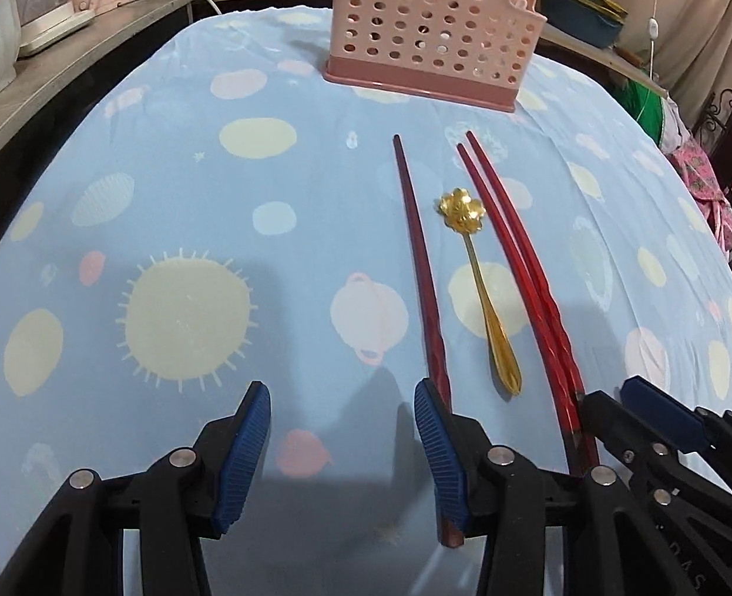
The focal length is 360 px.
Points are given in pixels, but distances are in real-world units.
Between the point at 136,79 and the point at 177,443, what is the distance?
0.346m

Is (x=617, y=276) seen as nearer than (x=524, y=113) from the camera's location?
Yes

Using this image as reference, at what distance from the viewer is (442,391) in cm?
14.3

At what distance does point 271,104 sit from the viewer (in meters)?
0.241

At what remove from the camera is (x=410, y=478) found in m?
0.126

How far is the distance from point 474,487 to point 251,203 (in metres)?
0.173

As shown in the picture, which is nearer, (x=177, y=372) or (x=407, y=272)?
(x=177, y=372)

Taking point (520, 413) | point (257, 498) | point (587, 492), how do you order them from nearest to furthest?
point (587, 492) → point (257, 498) → point (520, 413)

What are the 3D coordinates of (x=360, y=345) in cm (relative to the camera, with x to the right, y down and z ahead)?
(-0.2, 2.0, 15.3)

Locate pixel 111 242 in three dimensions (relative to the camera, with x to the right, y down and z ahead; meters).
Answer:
(-0.139, -0.030, 0.161)

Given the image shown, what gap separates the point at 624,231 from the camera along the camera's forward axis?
0.224 m

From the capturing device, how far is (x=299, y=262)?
170mm

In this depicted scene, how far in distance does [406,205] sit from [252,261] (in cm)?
9.1

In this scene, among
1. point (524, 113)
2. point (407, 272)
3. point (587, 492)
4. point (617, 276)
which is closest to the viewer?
point (587, 492)

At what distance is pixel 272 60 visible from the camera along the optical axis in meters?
0.284

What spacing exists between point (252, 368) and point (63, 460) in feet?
0.328

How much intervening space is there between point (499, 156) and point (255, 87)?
201 mm

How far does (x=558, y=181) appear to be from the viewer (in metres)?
0.240

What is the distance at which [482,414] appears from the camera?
0.142m

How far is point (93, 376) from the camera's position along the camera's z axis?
0.124 m

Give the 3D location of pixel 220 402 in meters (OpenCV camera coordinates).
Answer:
(-0.057, 0.042, 0.131)

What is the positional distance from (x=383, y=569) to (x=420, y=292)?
122 millimetres

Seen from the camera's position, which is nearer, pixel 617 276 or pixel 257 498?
pixel 257 498
